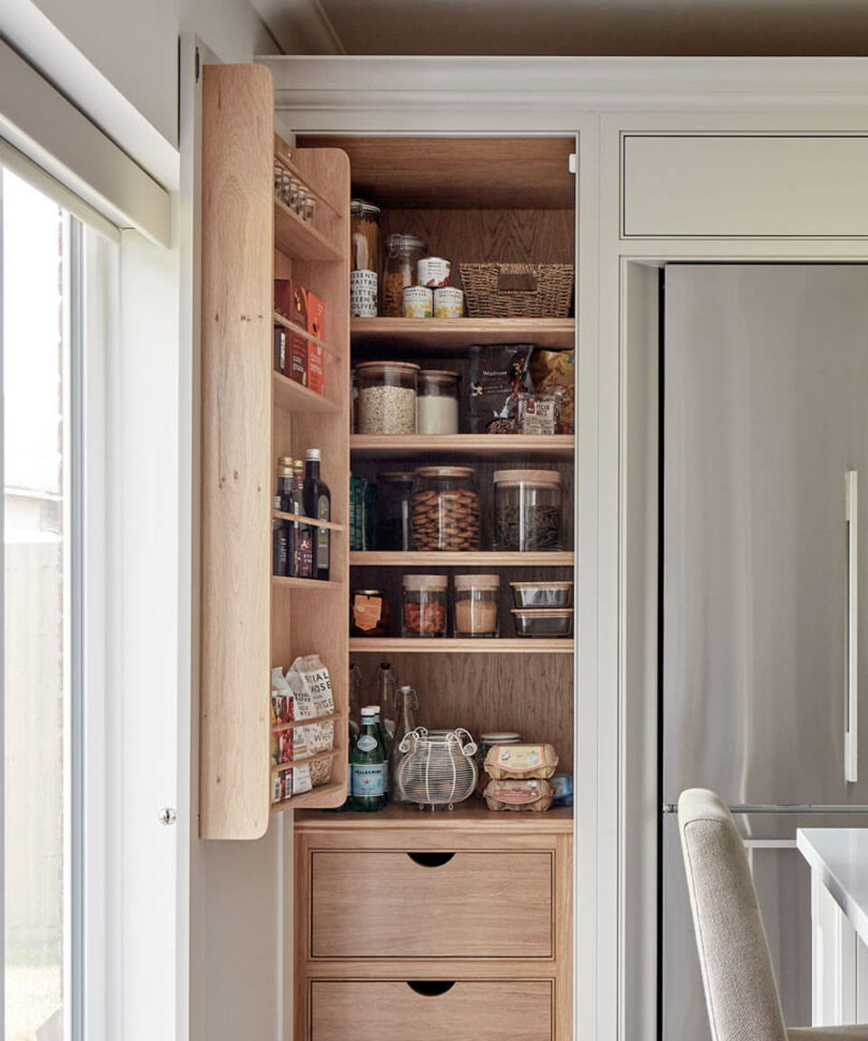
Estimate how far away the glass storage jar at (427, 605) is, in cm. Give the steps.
Opposite edges: (424, 574), (424, 638)
Real span: about 15.3 cm
Span in the image = 638 - 574 = 64 px
Focal length: about 1130 px
Distance = focal length * real span / span in the image = 1130 * 15.3 / 64 = 270.1 cm
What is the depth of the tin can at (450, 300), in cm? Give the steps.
Opposite edges: (448, 285), (448, 319)
Real span: about 8.1 cm
Span in the image = 319 - 285 = 34 px
Distance = focal length * real span / span in the image = 1130 * 8.1 / 34 = 269.2 cm
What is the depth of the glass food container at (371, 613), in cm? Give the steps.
Opposite edges: (369, 589), (369, 636)
Real span: about 11.4 cm
Span in the image = 636 - 589 = 47 px
Distance = focal length * real span / span in the image = 1130 * 11.4 / 47 = 274.1 cm
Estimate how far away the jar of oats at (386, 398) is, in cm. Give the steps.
Opposite edges: (386, 361), (386, 435)
Real span: about 17.6 cm
Span in the image = 435 - 361 = 74 px
Distance = focal length * real span / span in the image = 1130 * 17.6 / 74 = 268.8 cm
